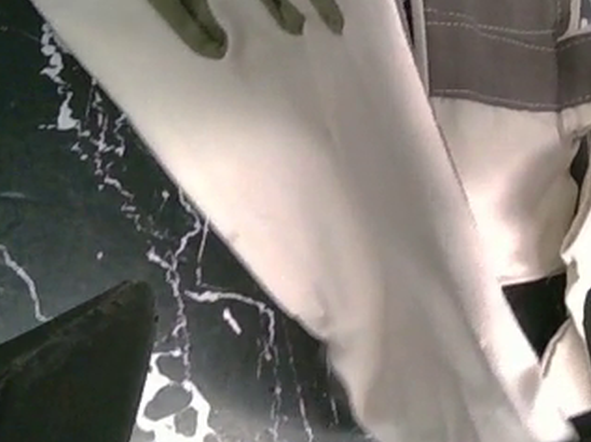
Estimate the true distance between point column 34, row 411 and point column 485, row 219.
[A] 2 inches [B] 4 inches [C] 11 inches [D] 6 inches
C

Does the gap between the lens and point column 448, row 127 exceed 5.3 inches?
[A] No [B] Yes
B

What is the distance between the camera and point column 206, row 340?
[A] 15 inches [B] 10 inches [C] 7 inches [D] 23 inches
B

